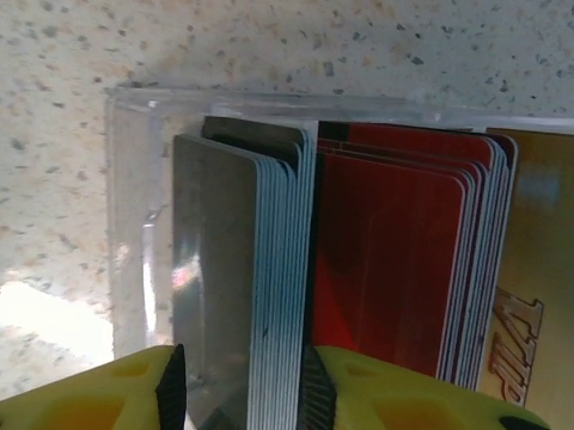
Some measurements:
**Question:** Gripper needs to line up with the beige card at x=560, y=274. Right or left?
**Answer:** Right

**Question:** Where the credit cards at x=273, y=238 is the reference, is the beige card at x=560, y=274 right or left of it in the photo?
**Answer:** Right

